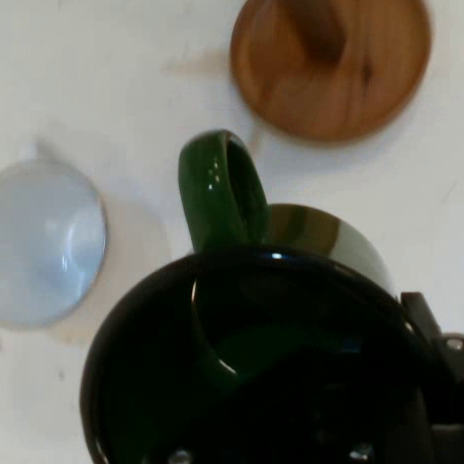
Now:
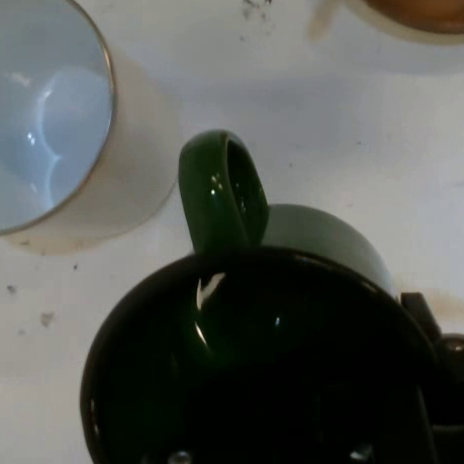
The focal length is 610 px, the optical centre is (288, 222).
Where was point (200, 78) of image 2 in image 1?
[177, 200]
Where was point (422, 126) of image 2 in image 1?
[334, 207]
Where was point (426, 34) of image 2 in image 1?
[326, 143]
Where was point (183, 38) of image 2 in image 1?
[162, 175]
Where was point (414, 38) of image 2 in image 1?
[319, 147]
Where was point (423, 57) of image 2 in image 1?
[326, 159]
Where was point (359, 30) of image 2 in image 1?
[281, 149]
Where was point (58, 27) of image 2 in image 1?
[71, 186]
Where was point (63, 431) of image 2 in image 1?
out of view
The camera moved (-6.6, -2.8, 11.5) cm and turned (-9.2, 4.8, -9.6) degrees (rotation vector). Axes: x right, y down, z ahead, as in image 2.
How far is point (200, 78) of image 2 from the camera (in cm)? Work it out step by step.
Same point in image 1: (177, 200)
Lens distortion: small
Corrected for the turn = (177, 200) rotated by (9.2, -4.8, 9.6) degrees = (134, 76)
Shift in x = 134 − 200 = -66 px
Pixels from centre = 134 − 288 = -154 px
Depth = (focal length × move right − pixels from centre × move ahead) ÷ shift = (610 × (-6.6) − (-154) × 11.5) ÷ (-66) = (-4026 − (-1771)) ÷ (-66) = -2255 ÷ (-66) = 34.2 cm
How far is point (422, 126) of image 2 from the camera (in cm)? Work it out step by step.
Same point in image 1: (334, 207)
Lens distortion: small
Corrected for the turn = (334, 207) rotated by (9.2, -4.8, 9.6) degrees = (293, 112)
Shift in x = 293 − 422 = -129 px
Pixels from centre = 293 − 288 = 5 px
Depth = (focal length × move right − pixels from centre × move ahead) ÷ shift = (610 × (-6.6) − 5 × 11.5) ÷ (-129) = (-4026 − 57.5) ÷ (-129) = -4083.5 ÷ (-129) = 31.7 cm
